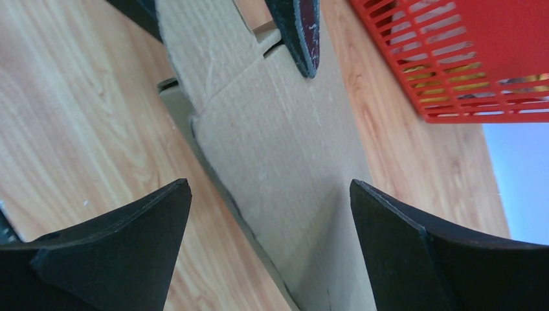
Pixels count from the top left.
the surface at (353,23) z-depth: 36.6 cm
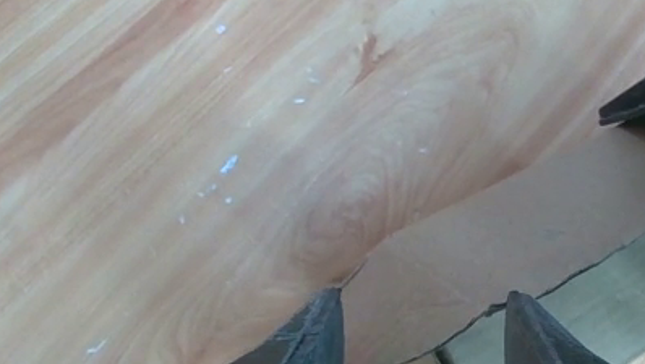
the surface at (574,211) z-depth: 19.2 cm
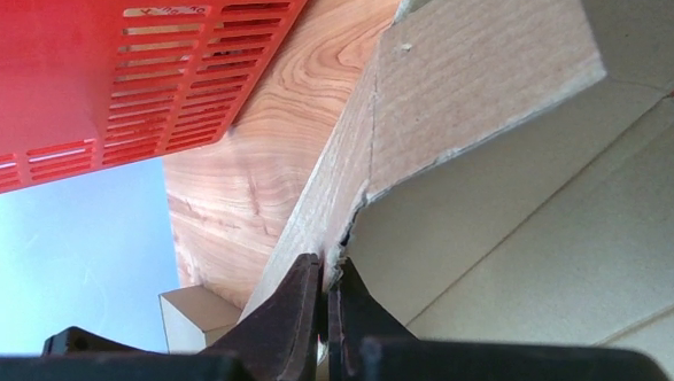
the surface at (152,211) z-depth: 72.4 cm
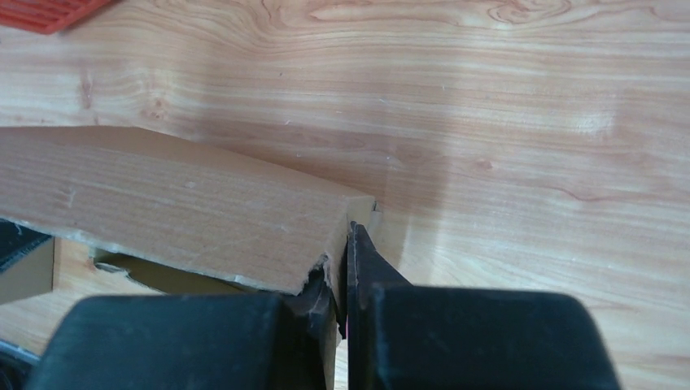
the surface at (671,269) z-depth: 19.8 cm
